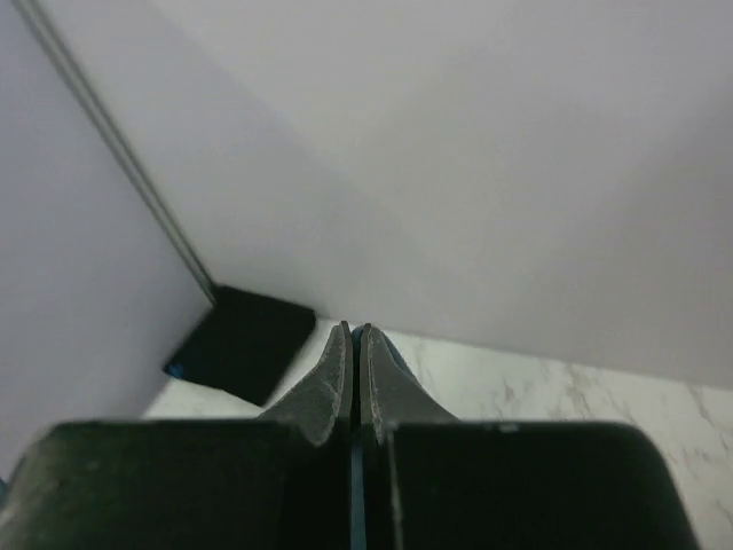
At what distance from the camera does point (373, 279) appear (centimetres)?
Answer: ~79.4 centimetres
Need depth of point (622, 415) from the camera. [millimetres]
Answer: ~644 millimetres
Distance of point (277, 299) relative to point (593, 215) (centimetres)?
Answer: ~64.4 centimetres
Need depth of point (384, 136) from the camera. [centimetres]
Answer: ~58.4 centimetres
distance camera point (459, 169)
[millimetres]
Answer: ~572 millimetres
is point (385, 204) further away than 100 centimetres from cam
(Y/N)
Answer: N
